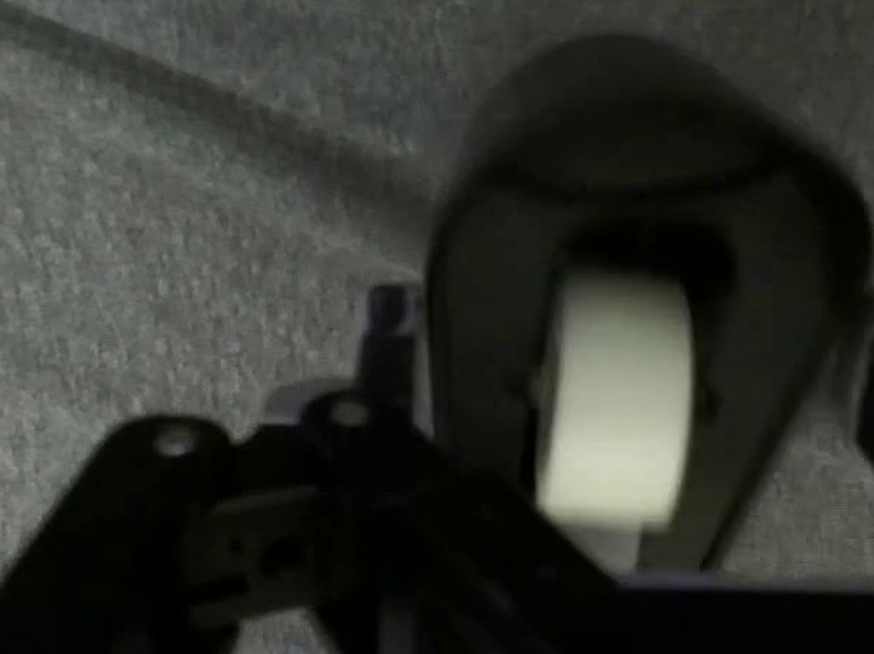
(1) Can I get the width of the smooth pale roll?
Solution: Just about 2.2 cm.
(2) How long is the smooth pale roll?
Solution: I'd put the smooth pale roll at 3.8 cm.
